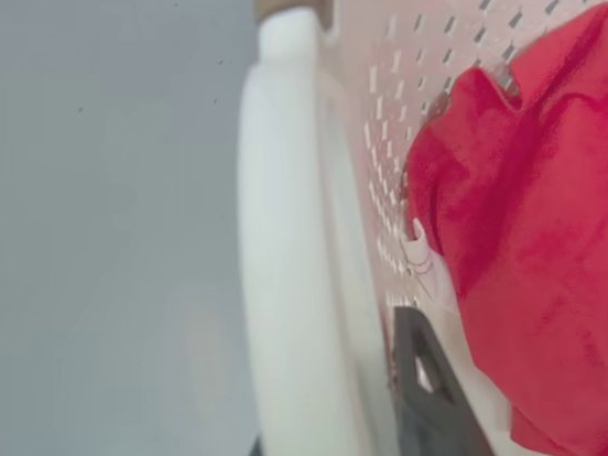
Tell me if the surface at (185, 445) is nearer to the camera than 0.2 metres.
1: No
2: Yes
1: No
Work out how far the surface at (498, 143) is from the surface at (513, 345).
1: 0.137 metres
2: 0.018 metres
3: 0.036 metres
4: 0.070 metres
4: 0.070 metres
Need depth of the surface at (83, 21) from the camera.
1: 0.765 metres
2: 0.153 metres
3: 0.448 metres
4: 0.262 metres
3: 0.448 metres
Distance of the surface at (513, 345) from the lens?
1: 0.093 metres
2: 0.175 metres
3: 0.329 metres
4: 0.619 metres
2: 0.175 metres
